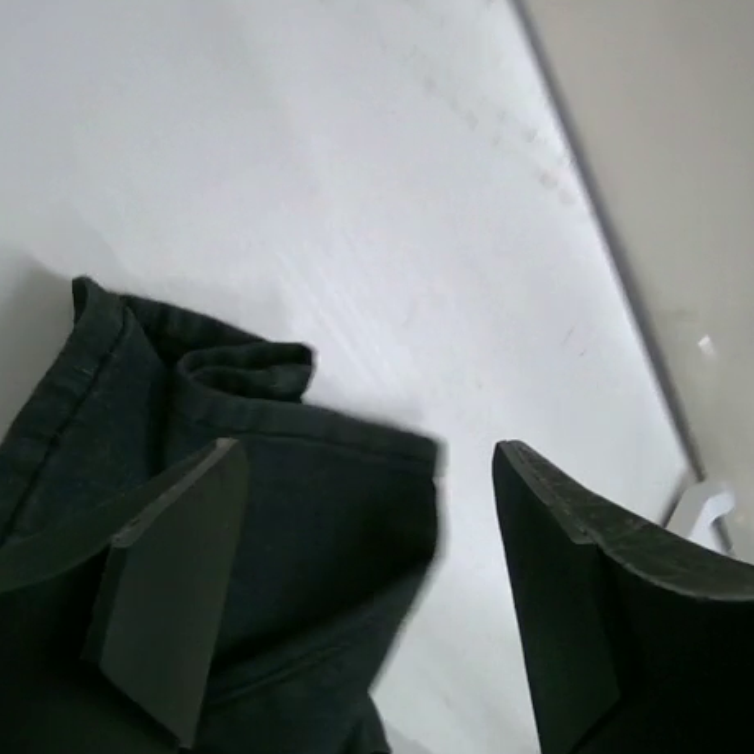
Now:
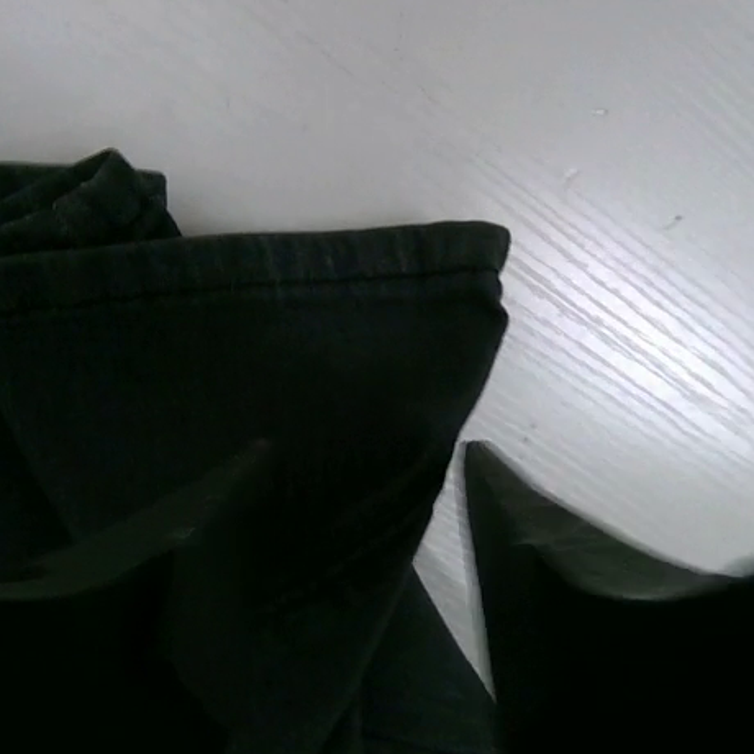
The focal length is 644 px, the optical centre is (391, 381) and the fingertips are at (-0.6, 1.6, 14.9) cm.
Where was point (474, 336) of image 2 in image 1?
[424, 496]
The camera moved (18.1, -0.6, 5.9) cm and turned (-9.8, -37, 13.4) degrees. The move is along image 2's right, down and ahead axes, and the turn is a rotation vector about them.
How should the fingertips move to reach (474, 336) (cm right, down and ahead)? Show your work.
Match in image 1: (424, 496)
Lens distortion: small
Corrected for the turn = (424, 496) rotated by (9.8, 37, -13.4) degrees = (944, 325)
Shift in x = 944 - 474 = 470 px
Pixels from centre = 944 - 391 = 553 px
Depth = (focal length * move right - pixels from centre * move ahead) / shift = (644 * 18.1 - 553 * 5.9) / 470 = (11656.4 - 3262.7) / 470 = 8393.7 / 470 = 17.9 cm
Right of the camera = (x - centre x) * depth / focal length = (474 - 391) * 17.9 / 644 = 2.3 cm
Down from the camera = (y - centre y) * depth / focal length = (336 - 381) * 17.9 / 644 = -1.3 cm
From the fingertips = (right, down, depth) - fingertips = (2.3, -1.3, 17.9) - (-0.6, 1.6, 14.9) = (2.9, -2.9, 3.0) cm
Between the fingers? no
